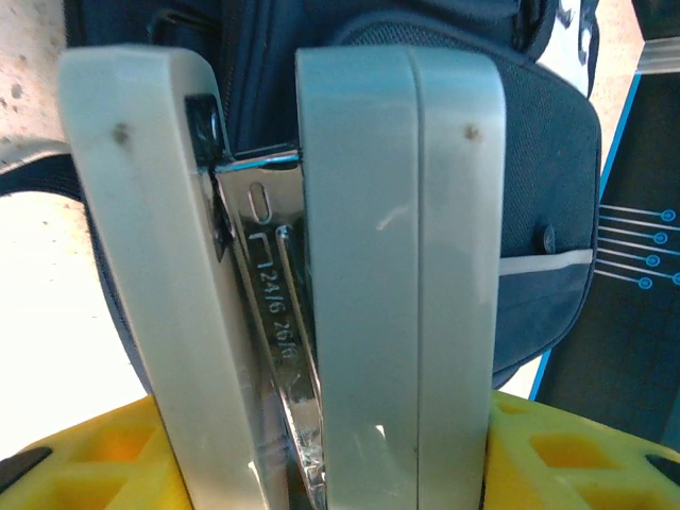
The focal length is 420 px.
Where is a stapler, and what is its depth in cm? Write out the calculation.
Pixel: (308, 282)
Edges: (115, 277), (497, 277)
Apparent size = 497 − 115 = 382 px
True size ≈ 5.4 cm
Depth = focal length × true size ÷ apparent size = 420 × 5.4 ÷ 382 = 5.9 cm
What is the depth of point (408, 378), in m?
0.064
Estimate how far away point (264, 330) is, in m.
0.068
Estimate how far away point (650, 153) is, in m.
0.661
